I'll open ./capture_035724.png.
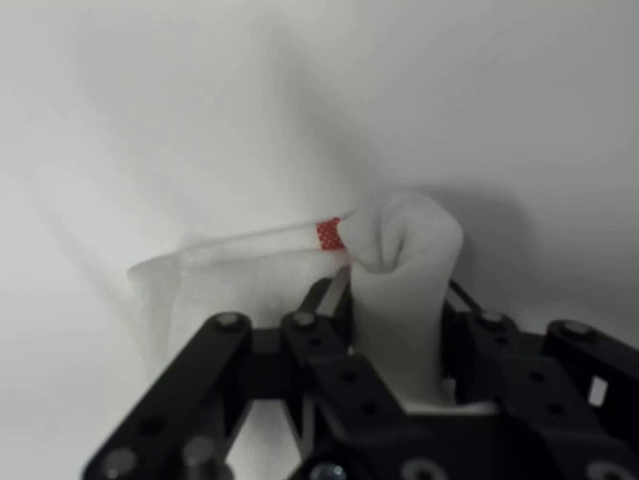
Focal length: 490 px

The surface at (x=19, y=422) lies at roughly 0.23 m from the camera.
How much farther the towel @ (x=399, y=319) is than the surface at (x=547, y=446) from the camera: 0.06 m.
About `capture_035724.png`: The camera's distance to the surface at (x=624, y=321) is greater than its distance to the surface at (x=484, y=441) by 0.09 m.
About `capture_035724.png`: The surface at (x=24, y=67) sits 0.18 m from the camera.
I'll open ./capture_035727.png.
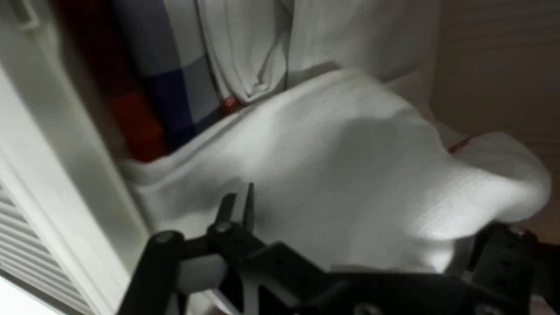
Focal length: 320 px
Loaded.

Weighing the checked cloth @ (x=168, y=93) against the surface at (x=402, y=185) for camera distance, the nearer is the surface at (x=402, y=185).
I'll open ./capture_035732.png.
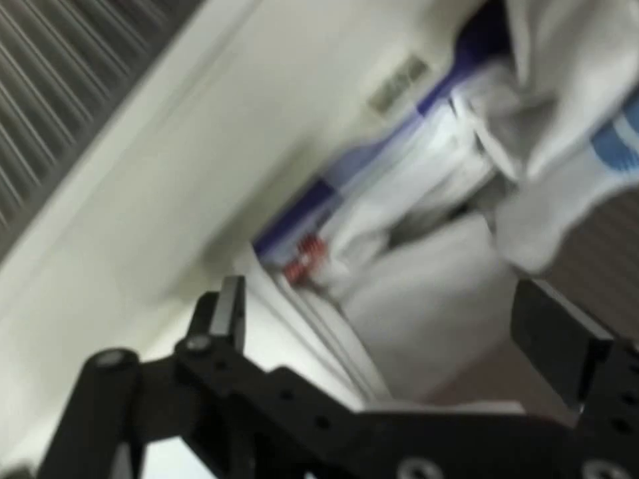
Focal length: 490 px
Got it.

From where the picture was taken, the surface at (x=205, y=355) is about 0.11 m away.
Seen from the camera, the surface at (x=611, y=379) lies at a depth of 0.10 m.
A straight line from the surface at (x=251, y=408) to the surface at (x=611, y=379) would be 0.07 m long.
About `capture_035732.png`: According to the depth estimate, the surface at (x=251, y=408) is 0.09 m from the camera.
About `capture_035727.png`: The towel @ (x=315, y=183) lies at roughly 0.16 m from the camera.
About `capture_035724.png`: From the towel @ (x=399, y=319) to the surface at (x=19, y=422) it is 0.20 m.
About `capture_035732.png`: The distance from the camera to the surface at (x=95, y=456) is 0.08 m.
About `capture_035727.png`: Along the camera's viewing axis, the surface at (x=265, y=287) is 0.09 m out.
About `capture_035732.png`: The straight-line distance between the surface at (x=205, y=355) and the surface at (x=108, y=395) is 0.02 m.
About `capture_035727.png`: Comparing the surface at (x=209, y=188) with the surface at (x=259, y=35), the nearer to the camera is the surface at (x=209, y=188).
